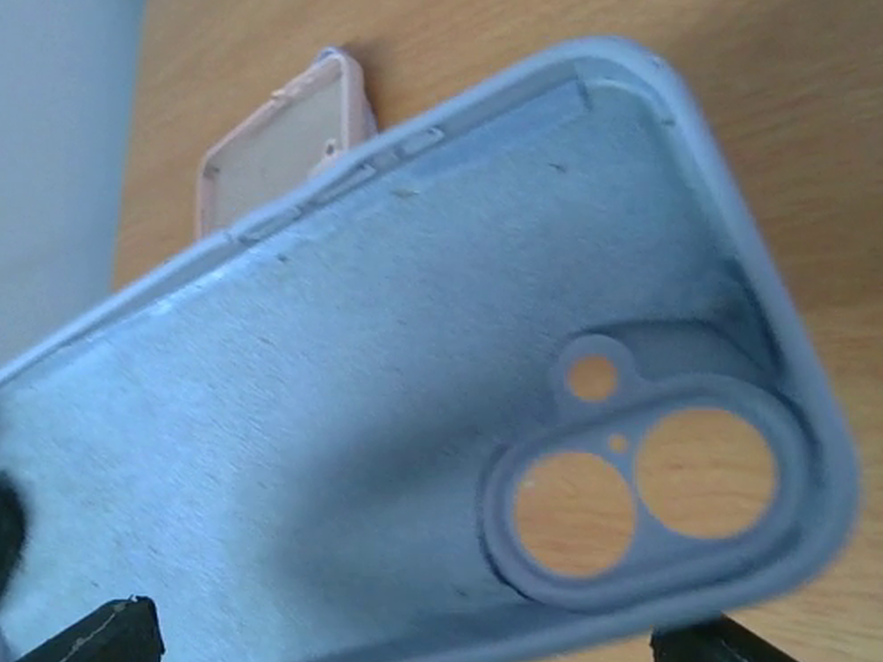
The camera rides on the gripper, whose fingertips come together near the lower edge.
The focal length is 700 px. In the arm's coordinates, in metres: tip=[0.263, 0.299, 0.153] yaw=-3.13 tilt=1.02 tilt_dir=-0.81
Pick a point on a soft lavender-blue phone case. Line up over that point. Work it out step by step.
Soft lavender-blue phone case: at (371, 397)
Where the gripper would land: (424, 637)
Gap right in the image ~ -0.005 m
Gap up in the image ~ 0.034 m
Image right, in the arm's axes = (cos(yaw), sin(yaw)) = (cos(-3.13), sin(-3.13)) = (-1.000, -0.012)
Image up, in the arm's axes = (-sin(yaw), cos(yaw)) = (0.012, -1.000)
Move = gap right * image right + gap up * image up = -0.005 * (-1.000, -0.012) + 0.034 * (0.012, -1.000) = (0.005, -0.034) m
Target = tip + move = (0.263, 0.299) + (0.005, -0.034) = (0.268, 0.265) m
Length of the move = sqrt(0.005**2 + (-0.034)**2) = 0.034 m
Lined up already (within 0.02 m)? 0.034 >= 0.02, so no
